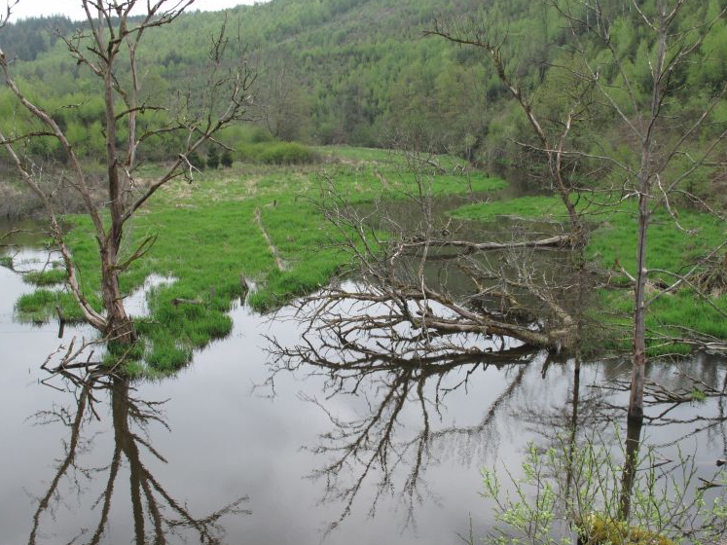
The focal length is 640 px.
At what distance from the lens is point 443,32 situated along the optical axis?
9.93m

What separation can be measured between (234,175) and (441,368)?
97.3 ft

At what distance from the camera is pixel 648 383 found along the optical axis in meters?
8.61

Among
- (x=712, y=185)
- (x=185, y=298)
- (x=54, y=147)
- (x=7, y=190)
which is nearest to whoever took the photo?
(x=185, y=298)

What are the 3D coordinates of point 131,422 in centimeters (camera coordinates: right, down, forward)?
(-303, 197, 843)

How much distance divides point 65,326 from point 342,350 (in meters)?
5.21

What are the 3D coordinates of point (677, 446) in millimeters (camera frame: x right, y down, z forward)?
(3475, 1921, 7120)

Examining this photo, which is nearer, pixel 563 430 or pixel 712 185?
pixel 563 430

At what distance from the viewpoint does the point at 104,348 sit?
10450 mm

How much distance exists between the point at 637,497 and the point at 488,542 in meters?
1.39

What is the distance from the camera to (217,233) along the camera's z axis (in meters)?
20.1

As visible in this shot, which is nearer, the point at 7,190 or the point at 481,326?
the point at 481,326

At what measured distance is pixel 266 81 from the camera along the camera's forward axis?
208 feet

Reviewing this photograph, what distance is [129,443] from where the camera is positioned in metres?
7.94

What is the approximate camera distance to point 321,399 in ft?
30.3

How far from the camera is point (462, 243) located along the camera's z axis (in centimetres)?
1429

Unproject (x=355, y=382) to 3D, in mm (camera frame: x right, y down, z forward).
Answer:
(-118, 1674, 9758)

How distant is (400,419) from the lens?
859 cm

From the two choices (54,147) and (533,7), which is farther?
(533,7)

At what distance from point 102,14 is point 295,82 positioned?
54981 millimetres

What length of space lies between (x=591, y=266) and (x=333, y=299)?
4874 mm

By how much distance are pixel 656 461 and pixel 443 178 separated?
98.9 ft

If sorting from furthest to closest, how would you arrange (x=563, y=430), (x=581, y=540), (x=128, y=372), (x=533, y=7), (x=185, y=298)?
(x=533, y=7) > (x=185, y=298) > (x=128, y=372) > (x=563, y=430) > (x=581, y=540)
